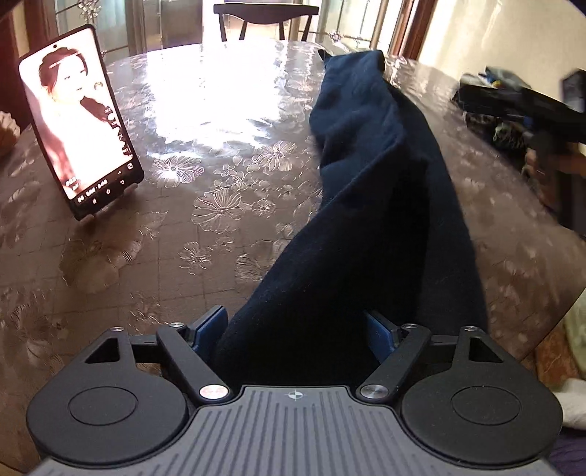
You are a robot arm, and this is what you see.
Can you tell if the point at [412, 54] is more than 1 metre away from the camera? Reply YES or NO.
YES

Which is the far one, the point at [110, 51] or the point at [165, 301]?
The point at [110, 51]

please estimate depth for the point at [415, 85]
0.536 metres

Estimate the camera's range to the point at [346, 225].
0.155 metres

